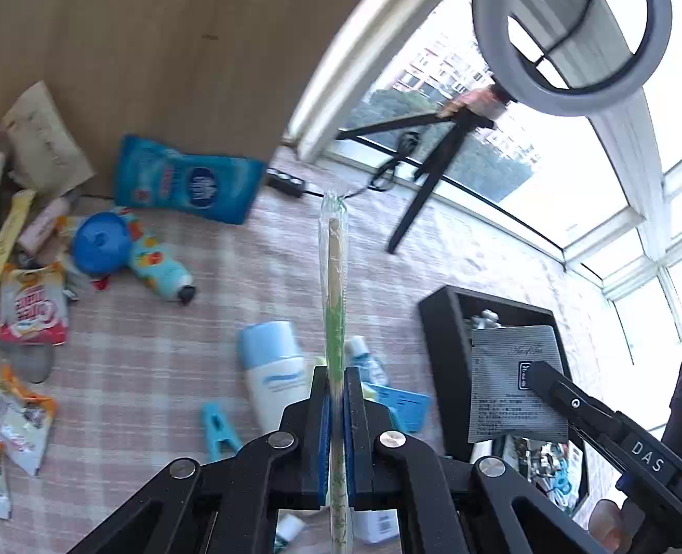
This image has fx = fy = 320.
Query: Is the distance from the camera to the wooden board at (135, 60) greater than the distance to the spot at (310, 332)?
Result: Nope
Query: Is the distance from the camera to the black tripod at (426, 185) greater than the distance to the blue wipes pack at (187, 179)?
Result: Yep
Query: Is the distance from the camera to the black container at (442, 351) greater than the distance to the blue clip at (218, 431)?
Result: Yep
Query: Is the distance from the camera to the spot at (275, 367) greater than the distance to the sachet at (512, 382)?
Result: Yep
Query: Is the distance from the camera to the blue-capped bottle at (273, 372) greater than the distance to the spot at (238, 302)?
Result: Nope
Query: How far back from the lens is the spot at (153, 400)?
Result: The depth is 6.9 inches.
